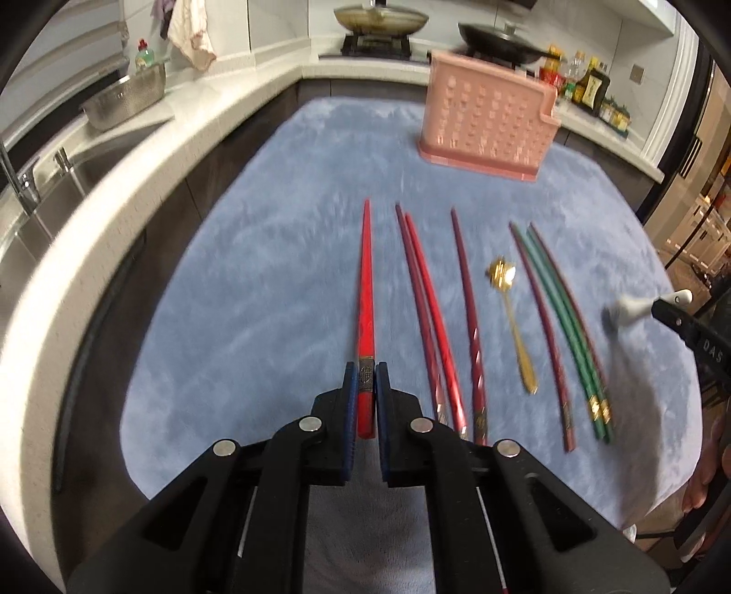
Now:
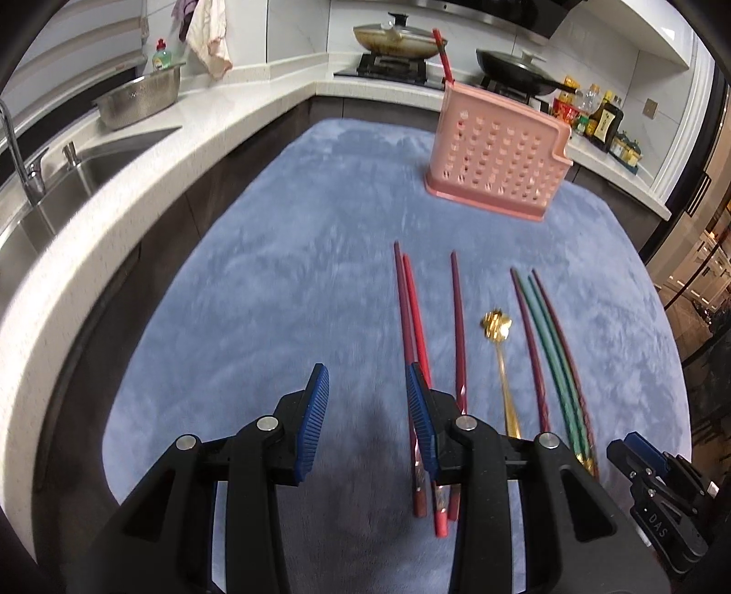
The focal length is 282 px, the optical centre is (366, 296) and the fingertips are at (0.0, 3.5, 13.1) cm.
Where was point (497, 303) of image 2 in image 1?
[499, 253]
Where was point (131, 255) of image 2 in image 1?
[137, 240]
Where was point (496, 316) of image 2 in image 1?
[500, 264]
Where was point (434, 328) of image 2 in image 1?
[442, 279]
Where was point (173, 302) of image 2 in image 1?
[184, 277]
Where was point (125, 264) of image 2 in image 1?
[132, 249]
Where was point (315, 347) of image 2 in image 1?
[329, 304]
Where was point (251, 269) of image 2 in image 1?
[258, 238]
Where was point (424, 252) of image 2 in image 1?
[425, 211]
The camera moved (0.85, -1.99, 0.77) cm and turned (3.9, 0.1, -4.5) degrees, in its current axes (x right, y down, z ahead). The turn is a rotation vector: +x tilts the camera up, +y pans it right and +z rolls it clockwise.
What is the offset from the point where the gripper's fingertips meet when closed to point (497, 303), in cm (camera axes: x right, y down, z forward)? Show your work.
In image 1: (499, 253)
Lens distortion: too large to triangulate
Estimated depth ≈ 24.6 cm
Right of the camera ≈ 12.4 cm
Down from the camera ≈ 0.6 cm
From the fingertips = (right, down, depth) - fingertips = (12.4, 0.6, 24.6) - (0.0, 3.5, 13.1) = (12.4, -2.9, 11.5) cm
Between the fingers? no
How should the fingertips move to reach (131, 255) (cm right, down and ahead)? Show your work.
In image 1: (137, 240)
Lens distortion: too large to triangulate
Estimated depth ≈ 21.1 cm
Right of the camera ≈ -24.0 cm
Down from the camera ≈ -4.2 cm
From the fingertips = (right, down, depth) - fingertips = (-24.0, -4.2, 21.1) - (0.0, 3.5, 13.1) = (-24.0, -7.7, 8.0) cm
Between the fingers? no
